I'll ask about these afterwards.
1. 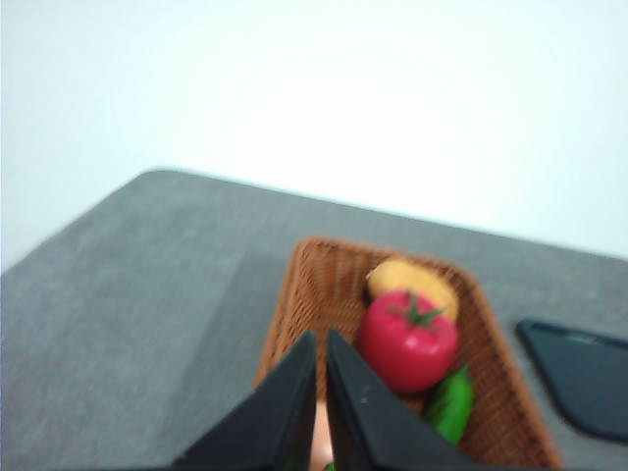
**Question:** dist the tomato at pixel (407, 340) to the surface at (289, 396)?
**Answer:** 11.1 in.

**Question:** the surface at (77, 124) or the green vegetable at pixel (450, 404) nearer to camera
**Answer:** The green vegetable at pixel (450, 404).

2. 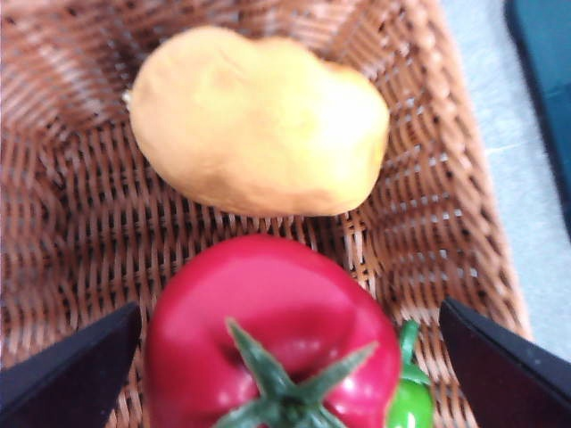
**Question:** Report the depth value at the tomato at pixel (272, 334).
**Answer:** 4.3 in.

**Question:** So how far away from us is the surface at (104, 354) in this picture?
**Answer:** 4.0 in.

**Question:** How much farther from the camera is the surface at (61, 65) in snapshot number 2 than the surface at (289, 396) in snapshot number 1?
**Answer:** 3.1 in.

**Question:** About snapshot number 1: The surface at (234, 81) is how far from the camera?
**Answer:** 27.6 in.

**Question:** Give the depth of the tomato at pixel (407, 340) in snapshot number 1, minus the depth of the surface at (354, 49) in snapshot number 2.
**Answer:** 6.9 in.

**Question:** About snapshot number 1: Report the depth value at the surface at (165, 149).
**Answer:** 29.8 in.

